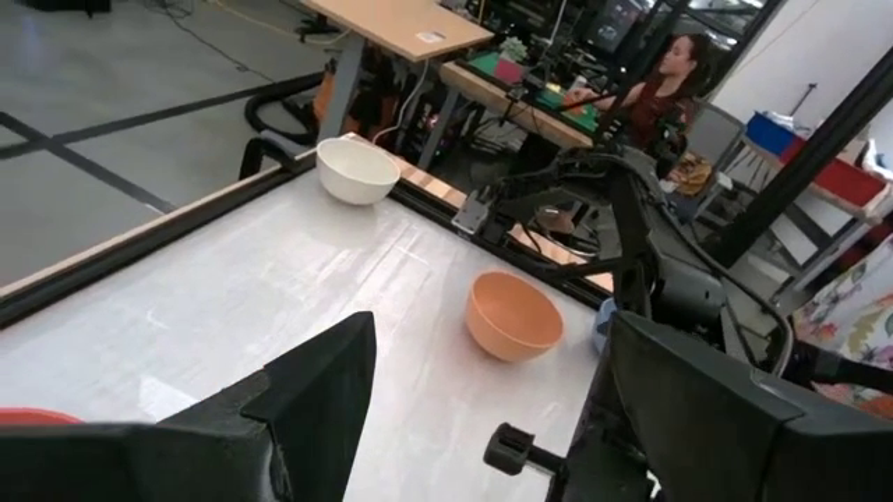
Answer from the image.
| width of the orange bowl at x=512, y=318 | 5.9 inches |
